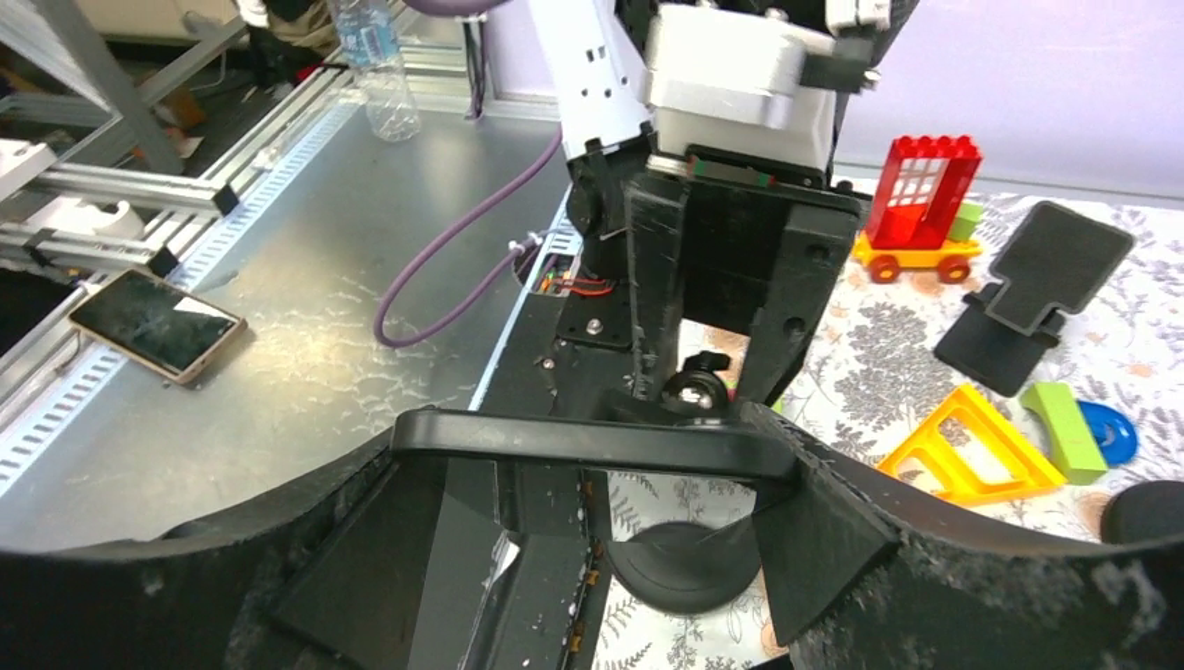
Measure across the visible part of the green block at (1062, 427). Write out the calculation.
True size ~ 7.9 cm
Opposite edges: (1038, 382), (1091, 482)
Apparent size = sqrt((1091 - 1038)**2 + (482 - 382)**2) = 113 px
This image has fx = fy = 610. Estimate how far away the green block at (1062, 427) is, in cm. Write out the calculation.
Distance from the camera = focal length * true size / apparent size = 610 * 7.9 / 113 = 42.6 cm
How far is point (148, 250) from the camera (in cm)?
61.7
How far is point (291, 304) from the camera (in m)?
0.592
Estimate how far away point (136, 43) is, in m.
2.475
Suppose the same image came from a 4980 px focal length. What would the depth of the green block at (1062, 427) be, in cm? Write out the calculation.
Distance from the camera = focal length * true size / apparent size = 4980 * 7.9 / 113 = 348.2 cm
